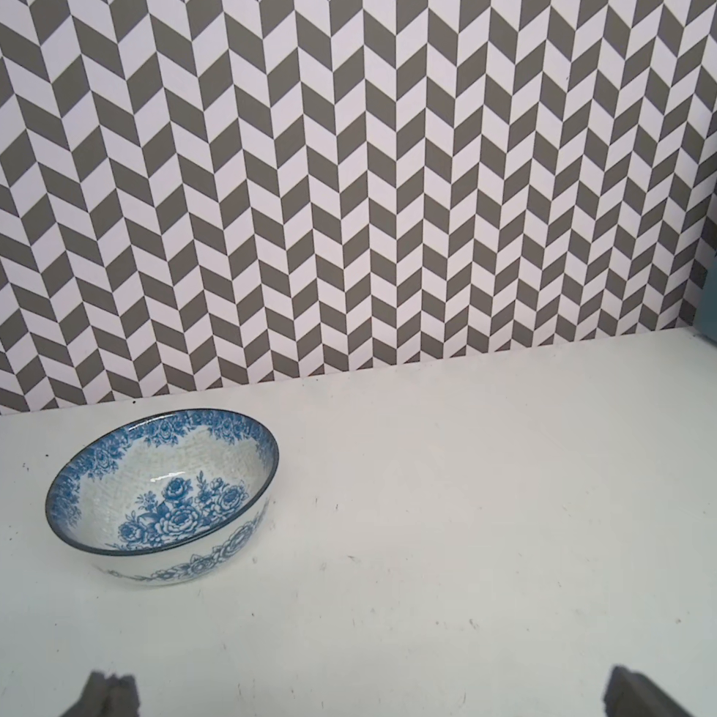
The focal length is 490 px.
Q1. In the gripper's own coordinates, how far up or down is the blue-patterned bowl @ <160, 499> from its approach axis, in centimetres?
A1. Move the gripper 11.7cm down.

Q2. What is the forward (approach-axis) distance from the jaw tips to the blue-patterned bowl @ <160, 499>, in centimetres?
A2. 20.8cm from the fingertips.

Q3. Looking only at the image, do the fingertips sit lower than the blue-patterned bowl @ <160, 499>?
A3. Yes.

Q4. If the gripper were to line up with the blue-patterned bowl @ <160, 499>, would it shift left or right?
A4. Left for the blue-patterned bowl @ <160, 499>.

